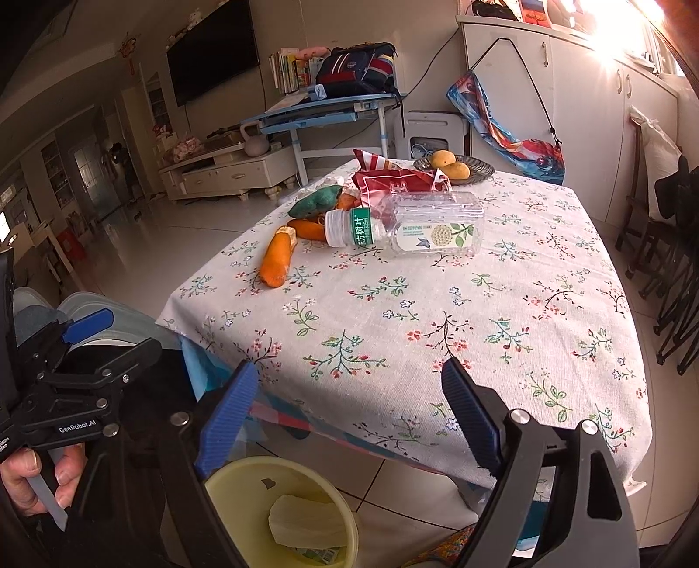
Comparing pixel (362,153) with pixel (447,172), the nearer to the camera is pixel (362,153).
Of pixel (304,514) and pixel (289,326), the one farther from the camera is pixel (304,514).
Taking depth into account, pixel (447,172) and pixel (304,514) are 0.671 m apart.
Measured in 3D, the distance from pixel (362,153) to pixel (557,275) is 0.255 m.
From the viewpoint of this photo, pixel (316,167) is 1.728 m away.
The real-world distance between pixel (325,329) and pixel (316,167) is approximately 1.781 m.
Looking through the camera, pixel (325,329) is about 0.210 m away.
